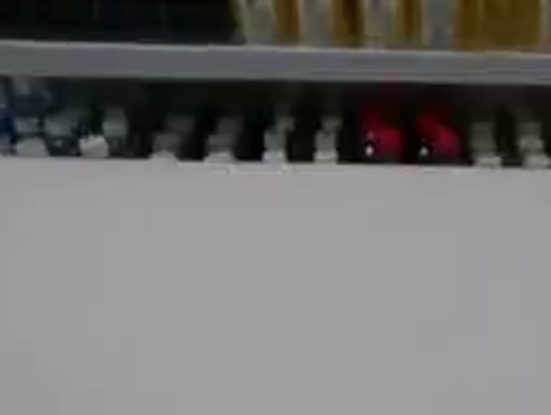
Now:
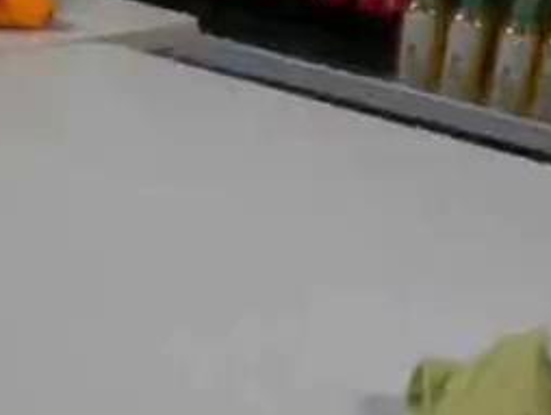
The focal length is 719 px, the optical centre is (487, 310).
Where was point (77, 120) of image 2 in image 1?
out of view
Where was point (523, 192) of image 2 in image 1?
[458, 246]
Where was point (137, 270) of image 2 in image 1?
out of view
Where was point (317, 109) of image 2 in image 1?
[130, 180]
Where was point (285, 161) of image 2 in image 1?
[85, 337]
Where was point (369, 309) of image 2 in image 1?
out of view
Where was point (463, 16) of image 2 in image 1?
out of view
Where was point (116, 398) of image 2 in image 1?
out of view
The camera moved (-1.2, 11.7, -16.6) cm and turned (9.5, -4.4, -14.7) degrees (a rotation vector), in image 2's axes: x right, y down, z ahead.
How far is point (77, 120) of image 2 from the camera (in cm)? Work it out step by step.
Match in image 1: out of view, so can't triangulate
Estimated depth ≈ 43.9 cm
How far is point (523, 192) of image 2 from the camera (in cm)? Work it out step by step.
Match in image 1: (458, 246)
Lens distortion: small
Without the rotation = (458, 246) rotated by (-9.5, 4.4, 14.7) degrees = (515, 366)
Disparity in y = 366 - 192 = 174 px
Pixels from centre = 366 - 310 = 56 px
Depth = (focal length * move down - pixels from centre * move ahead) / disparity = (719 * 11.7 - 56 * (-16.6)) / 174 = (8412.3 - (-929.6)) / 174 = 9341.9 / 174 = 53.7 cm
